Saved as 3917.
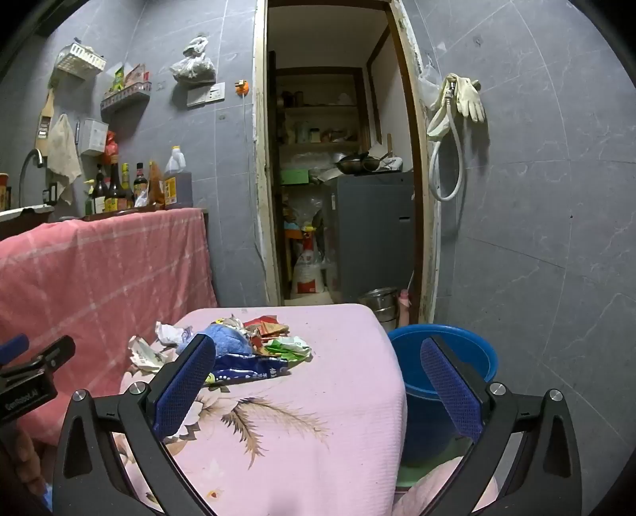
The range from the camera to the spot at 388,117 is 159.6 centimeters.
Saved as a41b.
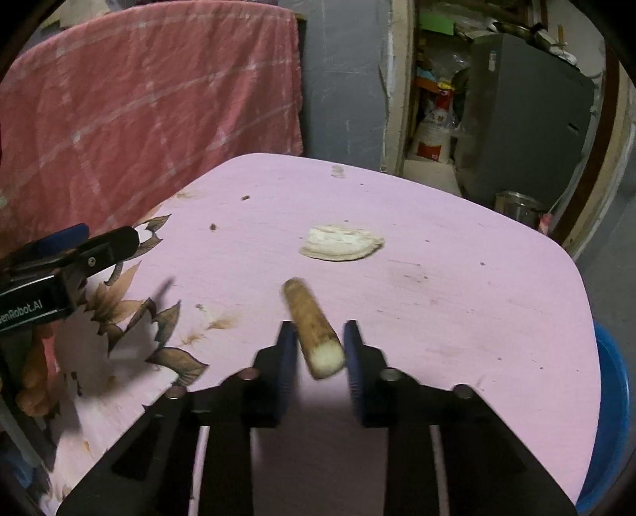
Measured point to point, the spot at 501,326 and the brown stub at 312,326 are 12.1 centimeters apart.
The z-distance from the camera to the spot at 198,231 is 19.2 centimeters.
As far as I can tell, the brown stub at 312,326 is 11.6 centimeters from the camera.
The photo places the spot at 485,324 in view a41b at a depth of 12.2 centimeters.
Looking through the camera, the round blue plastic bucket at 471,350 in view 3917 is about 46.6 centimeters away.
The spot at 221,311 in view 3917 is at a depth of 56.2 centimeters.
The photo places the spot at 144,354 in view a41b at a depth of 11.6 centimeters.
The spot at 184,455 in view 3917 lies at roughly 17.9 centimeters from the camera.
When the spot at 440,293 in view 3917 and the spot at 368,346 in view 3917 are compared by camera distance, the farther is the spot at 440,293 in view 3917.
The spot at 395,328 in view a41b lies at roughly 12.7 centimeters from the camera.
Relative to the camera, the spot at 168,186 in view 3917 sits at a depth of 72.2 centimeters.
